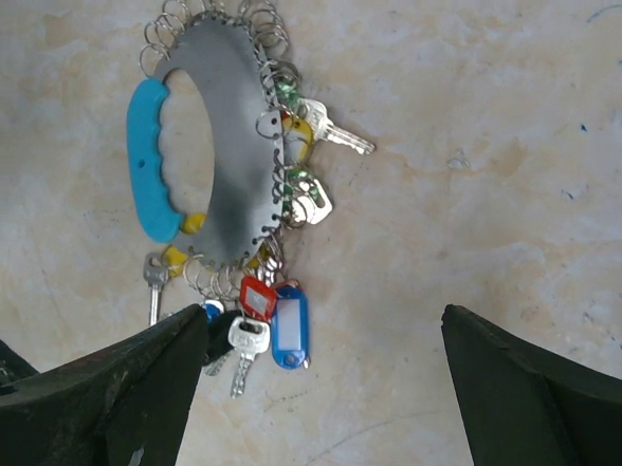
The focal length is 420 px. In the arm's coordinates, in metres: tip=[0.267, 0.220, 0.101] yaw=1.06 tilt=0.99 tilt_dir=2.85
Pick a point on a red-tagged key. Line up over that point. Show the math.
Red-tagged key: at (257, 296)
Where the gripper would land: (381, 305)
Error right in the image: about -0.064 m
Error up in the image: about 0.004 m
Image right, in the arm's axes = (cos(yaw), sin(yaw)) = (cos(1.06), sin(1.06)) = (0.489, 0.872)
Image up, in the arm's axes = (-sin(yaw), cos(yaw)) = (-0.872, 0.489)
Move = error right * image right + error up * image up = -0.064 * (0.489, 0.872) + 0.004 * (-0.872, 0.489) = (-0.035, -0.054) m
Target = tip + move = (0.267, 0.220) + (-0.035, -0.054) = (0.232, 0.166) m
Length of the move = sqrt((-0.035)^2 + (-0.054)^2) = 0.064 m
Lined up already (within 0.02 m)? 0.064 >= 0.02, so no
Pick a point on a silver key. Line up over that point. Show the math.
Silver key: at (313, 111)
Where the gripper would land: (381, 305)
Error right in the image: about -0.039 m
Error up in the image: about 0.115 m
Image right, in the arm's axes = (cos(yaw), sin(yaw)) = (cos(1.06), sin(1.06)) = (0.489, 0.872)
Image up, in the arm's axes = (-sin(yaw), cos(yaw)) = (-0.872, 0.489)
Move = error right * image right + error up * image up = -0.039 * (0.489, 0.872) + 0.115 * (-0.872, 0.489) = (-0.119, 0.022) m
Target = tip + move = (0.267, 0.220) + (-0.119, 0.022) = (0.148, 0.242) m
Length of the move = sqrt((-0.119)^2 + 0.022^2) = 0.121 m
Lined up already (within 0.02 m)? 0.121 >= 0.02, so no
